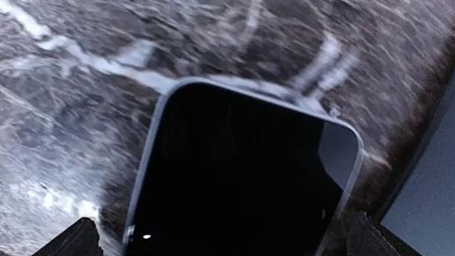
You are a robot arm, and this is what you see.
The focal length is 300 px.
fingertips to the phone at 246,175 (cm) ... 2
